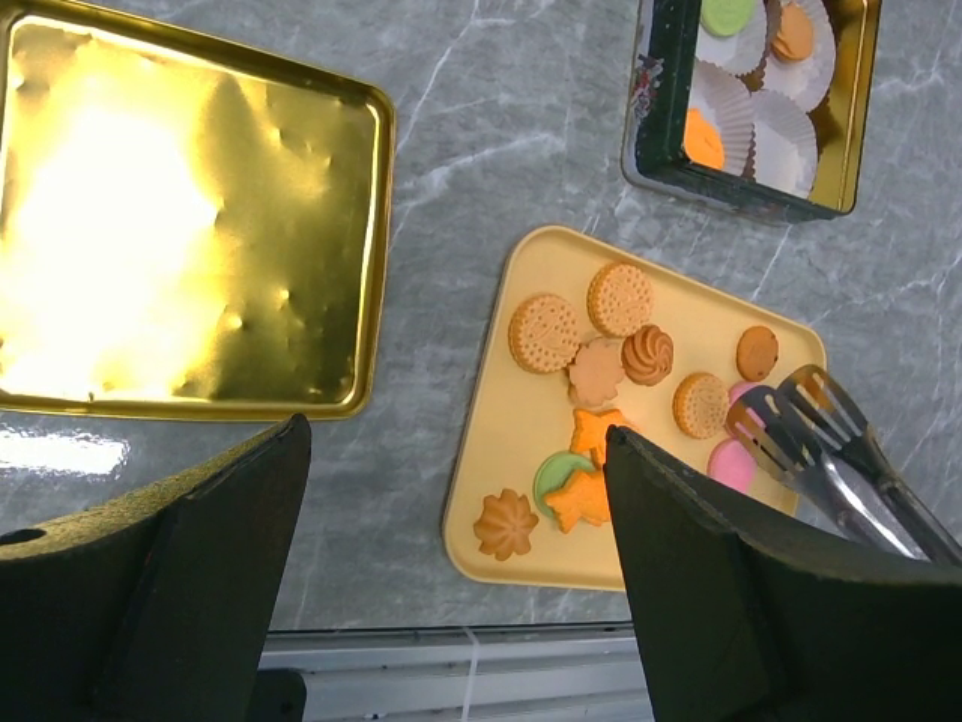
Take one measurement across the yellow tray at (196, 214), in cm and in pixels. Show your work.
Physical span: about 18.0 cm
Edges: (184, 417), (198, 35)
Span in pixels = sqrt((198 - 184)^2 + (417 - 35)^2) = 382 px
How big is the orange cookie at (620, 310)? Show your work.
Physical span: about 4.7 cm
Edges: (620, 263), (620, 336)
Span in pixels = 336 - 263 = 73 px
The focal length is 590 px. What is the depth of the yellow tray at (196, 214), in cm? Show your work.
Depth = focal length * physical span / span in pixels = 590 * 18.0 / 382 = 27.8 cm
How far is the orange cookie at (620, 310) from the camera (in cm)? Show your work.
Depth = focal length * physical span / span in pixels = 590 * 4.7 / 73 = 38.0 cm
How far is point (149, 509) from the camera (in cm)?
8.7
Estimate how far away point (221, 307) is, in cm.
29.1
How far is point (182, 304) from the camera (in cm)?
28.4
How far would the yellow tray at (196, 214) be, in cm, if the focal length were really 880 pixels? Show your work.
Depth = focal length * physical span / span in pixels = 880 * 18.0 / 382 = 41.5 cm
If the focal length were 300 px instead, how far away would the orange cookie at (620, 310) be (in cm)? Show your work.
Depth = focal length * physical span / span in pixels = 300 * 4.7 / 73 = 19.3 cm
